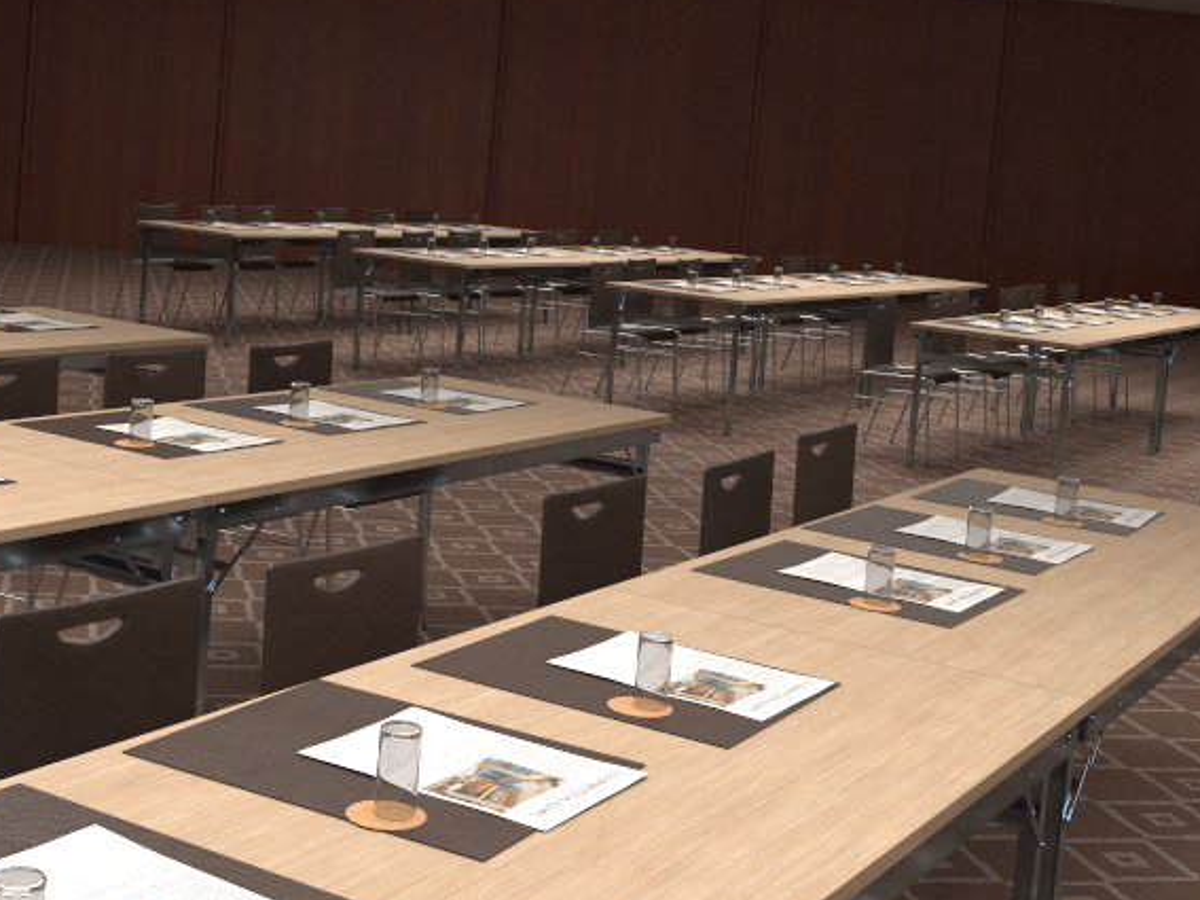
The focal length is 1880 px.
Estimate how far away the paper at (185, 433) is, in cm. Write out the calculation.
Opposite edges: (96, 428), (273, 440)
Real size ~ 47.6 cm
Size in pixels = sqrt((273 - 96)**2 + (440 - 428)**2) = 177 px
Distance = focal length * real size / size in pixels = 1880 * 47.6 / 177 = 505.6 cm
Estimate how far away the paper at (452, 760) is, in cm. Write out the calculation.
Opposite edges: (301, 751), (643, 773)
Real size ~ 47.4 cm
Size in pixels = sqrt((643 - 301)**2 + (773 - 751)**2) = 343 px
Distance = focal length * real size / size in pixels = 1880 * 47.4 / 343 = 259.8 cm
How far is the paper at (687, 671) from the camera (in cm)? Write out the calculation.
Opposite edges: (550, 660), (832, 684)
Real size ~ 47.4 cm
Size in pixels = sqrt((832 - 550)**2 + (684 - 660)**2) = 283 px
Distance = focal length * real size / size in pixels = 1880 * 47.4 / 283 = 314.9 cm
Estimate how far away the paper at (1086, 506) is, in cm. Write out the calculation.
Opposite edges: (993, 495), (1150, 521)
Real size ~ 42.8 cm
Size in pixels = sqrt((1150 - 993)**2 + (521 - 495)**2) = 159 px
Distance = focal length * real size / size in pixels = 1880 * 42.8 / 159 = 506.1 cm
